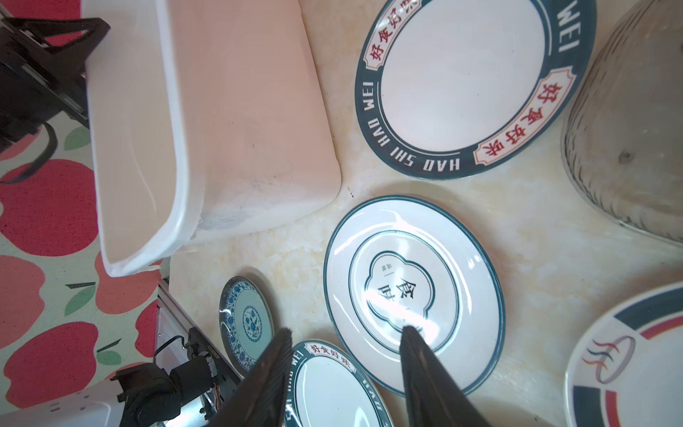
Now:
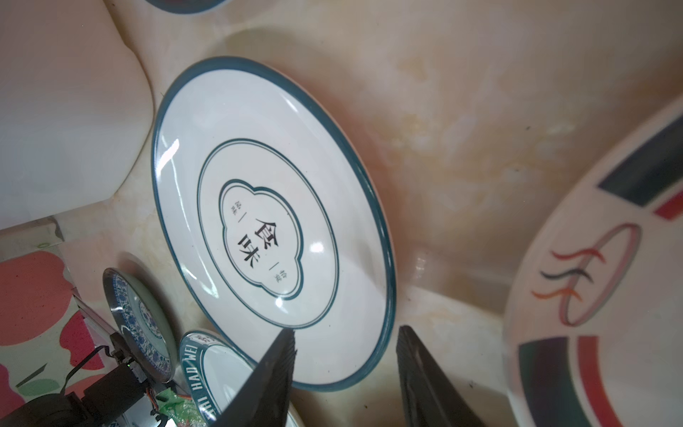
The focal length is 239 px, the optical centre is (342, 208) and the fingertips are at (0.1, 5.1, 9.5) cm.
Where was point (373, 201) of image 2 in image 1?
[497, 287]
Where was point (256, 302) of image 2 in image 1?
[378, 331]
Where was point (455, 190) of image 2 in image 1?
[540, 297]
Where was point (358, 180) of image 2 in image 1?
[490, 275]
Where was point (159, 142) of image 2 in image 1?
[347, 220]
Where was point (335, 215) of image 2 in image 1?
[463, 290]
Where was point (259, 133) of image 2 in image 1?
[422, 234]
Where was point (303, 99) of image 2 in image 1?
[462, 228]
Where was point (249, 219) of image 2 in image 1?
[394, 277]
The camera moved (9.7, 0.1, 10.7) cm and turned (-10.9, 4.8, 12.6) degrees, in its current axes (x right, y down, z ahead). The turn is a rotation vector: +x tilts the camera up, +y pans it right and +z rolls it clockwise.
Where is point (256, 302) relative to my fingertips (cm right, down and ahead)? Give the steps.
Same point in image 1: (378, 331)
Lens distortion: small
Corrected for the turn = (378, 331) rotated by (10.9, -4.8, -12.6) degrees = (375, 270)
Disparity in x = 375 - 256 = 119 px
Pixels from centre = 375 - 342 = 33 px
Depth = (focal length * move right - pixels from centre * move ahead) / disparity = (239 * 9.7 - 33 * 10.7) / 119 = (2318.3 - 353.1) / 119 = 1965.2 / 119 = 16.5 cm
Right of the camera: about -6.0 cm
Down from the camera: about 6.2 cm
From the fingertips = (right, down, depth) - fingertips = (-6.0, 6.2, 16.5) - (0.1, 5.1, 9.5) = (-6.1, 1.1, 7.0) cm
Would closing now pinch that exact spot? no
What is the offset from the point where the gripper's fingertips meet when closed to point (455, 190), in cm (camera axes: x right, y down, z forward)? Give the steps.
Same point in image 1: (540, 297)
Lens distortion: small
Corrected for the turn = (540, 297) rotated by (10.9, -4.8, -12.6) degrees = (511, 206)
Disparity in x = 511 - 455 = 56 px
Pixels from centre = 511 - 342 = 169 px
Depth = (focal length * move right - pixels from centre * move ahead) / disparity = (239 * 9.7 - 169 * 10.7) / 56 = (2318.3 - 1808.3) / 56 = 510 / 56 = 9.1 cm
Right of the camera = (x - centre x) * depth / focal length = (455 - 342) * 9.1 / 239 = 4.3 cm
Down from the camera = (y - centre y) * depth / focal length = (190 - 208) * 9.1 / 239 = -0.7 cm
From the fingertips = (right, down, depth) - fingertips = (4.3, -0.7, 9.1) - (0.1, 5.1, 9.5) = (4.2, -5.8, -0.4) cm
Would closing now pinch that exact spot? no
